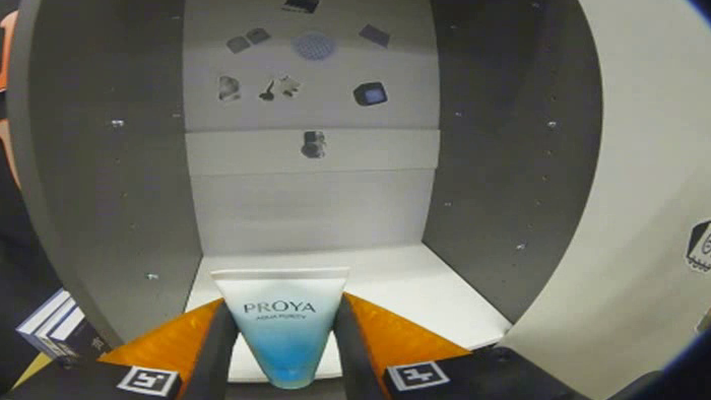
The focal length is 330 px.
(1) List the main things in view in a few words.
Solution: Tube, gripper fingers, cabinet, stickers, striped box
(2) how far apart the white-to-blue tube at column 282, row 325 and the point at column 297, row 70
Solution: 39.1 centimeters
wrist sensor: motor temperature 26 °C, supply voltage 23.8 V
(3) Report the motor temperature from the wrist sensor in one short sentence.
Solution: The motor temperature is 26 °C.
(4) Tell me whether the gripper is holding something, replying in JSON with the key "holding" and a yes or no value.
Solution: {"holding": "yes"}
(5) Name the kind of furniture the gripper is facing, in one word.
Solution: Cabinet
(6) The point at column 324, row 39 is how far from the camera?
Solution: 41.4 centimeters
